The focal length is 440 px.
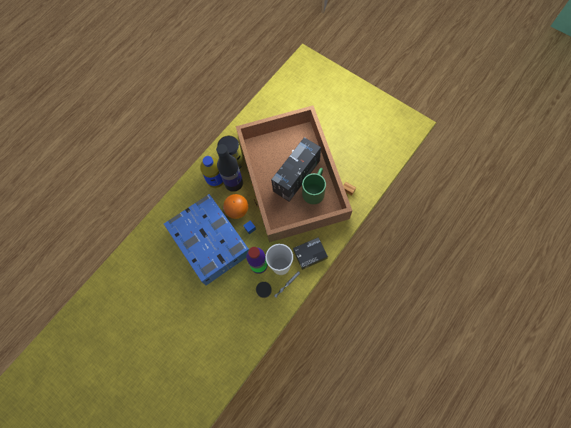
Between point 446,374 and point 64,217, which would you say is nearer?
point 446,374

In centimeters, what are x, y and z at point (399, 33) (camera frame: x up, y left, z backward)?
(106.1, -67.0, -261.1)

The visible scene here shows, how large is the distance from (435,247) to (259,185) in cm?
113.6

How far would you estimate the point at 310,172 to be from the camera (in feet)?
4.640

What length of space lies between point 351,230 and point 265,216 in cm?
27.2

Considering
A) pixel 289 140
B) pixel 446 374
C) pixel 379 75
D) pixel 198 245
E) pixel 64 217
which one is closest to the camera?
pixel 198 245

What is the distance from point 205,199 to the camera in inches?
53.08

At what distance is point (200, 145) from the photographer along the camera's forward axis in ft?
7.887

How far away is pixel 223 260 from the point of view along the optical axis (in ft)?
4.203

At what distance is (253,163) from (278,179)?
0.533 ft

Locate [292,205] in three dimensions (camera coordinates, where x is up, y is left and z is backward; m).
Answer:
(0.026, -0.024, -1.394)

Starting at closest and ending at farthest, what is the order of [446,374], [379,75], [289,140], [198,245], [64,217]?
[198,245]
[289,140]
[446,374]
[64,217]
[379,75]

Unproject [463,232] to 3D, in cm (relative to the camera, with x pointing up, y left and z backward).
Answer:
(-9.0, -87.9, -218.9)

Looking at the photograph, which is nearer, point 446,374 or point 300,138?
point 300,138

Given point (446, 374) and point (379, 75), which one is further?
point (379, 75)

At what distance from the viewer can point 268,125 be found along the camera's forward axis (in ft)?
4.735

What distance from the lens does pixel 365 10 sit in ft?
8.791

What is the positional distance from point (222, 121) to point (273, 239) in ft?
4.243

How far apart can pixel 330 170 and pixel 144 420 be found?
2.928ft

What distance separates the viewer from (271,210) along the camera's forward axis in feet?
4.564

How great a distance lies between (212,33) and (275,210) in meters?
1.707

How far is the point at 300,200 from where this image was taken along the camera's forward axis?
139.9cm

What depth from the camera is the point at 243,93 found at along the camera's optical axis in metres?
2.507
